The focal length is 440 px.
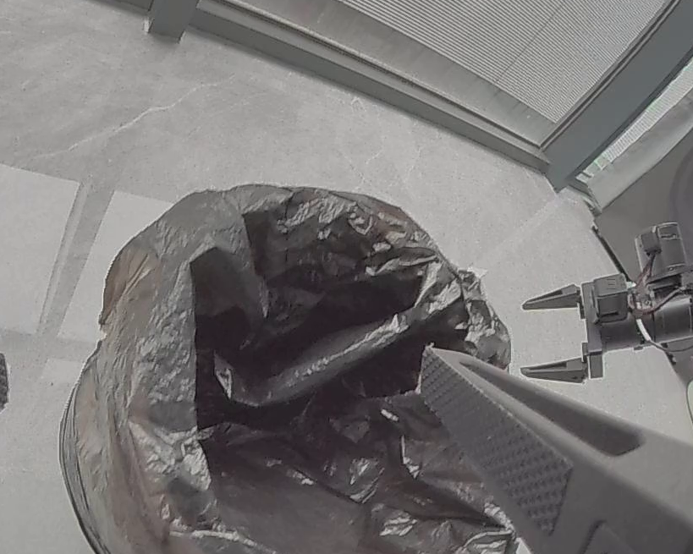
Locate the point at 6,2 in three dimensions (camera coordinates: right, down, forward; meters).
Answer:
(-0.518, -0.408, 0.444)

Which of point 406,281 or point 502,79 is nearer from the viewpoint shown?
point 406,281

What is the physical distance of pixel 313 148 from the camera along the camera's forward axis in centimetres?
75.5

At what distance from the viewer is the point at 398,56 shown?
3.468 ft

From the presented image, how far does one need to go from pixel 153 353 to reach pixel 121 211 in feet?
1.164

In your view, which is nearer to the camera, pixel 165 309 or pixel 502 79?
pixel 165 309

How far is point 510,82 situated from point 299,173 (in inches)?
36.62

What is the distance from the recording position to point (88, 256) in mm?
389

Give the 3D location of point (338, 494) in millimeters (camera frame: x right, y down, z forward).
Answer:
(0, 144, 296)

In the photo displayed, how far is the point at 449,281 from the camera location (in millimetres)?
291

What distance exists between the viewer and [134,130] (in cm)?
50.6

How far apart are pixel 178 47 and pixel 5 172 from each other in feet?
1.479

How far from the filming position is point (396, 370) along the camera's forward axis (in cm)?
27.6

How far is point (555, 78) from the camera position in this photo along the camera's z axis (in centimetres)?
132.5

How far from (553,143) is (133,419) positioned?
1743 mm

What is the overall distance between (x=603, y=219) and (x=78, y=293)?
1735mm

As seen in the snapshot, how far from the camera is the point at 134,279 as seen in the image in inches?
6.38

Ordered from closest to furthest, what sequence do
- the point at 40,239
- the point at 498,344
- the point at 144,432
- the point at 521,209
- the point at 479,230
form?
the point at 144,432 < the point at 498,344 < the point at 40,239 < the point at 479,230 < the point at 521,209

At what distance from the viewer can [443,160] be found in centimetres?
109.5

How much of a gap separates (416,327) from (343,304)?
50 mm

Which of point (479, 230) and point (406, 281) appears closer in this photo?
point (406, 281)

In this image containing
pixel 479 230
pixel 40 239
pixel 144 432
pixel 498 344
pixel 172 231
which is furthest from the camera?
pixel 479 230

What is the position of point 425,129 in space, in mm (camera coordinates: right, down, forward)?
(220, -374, 1140)
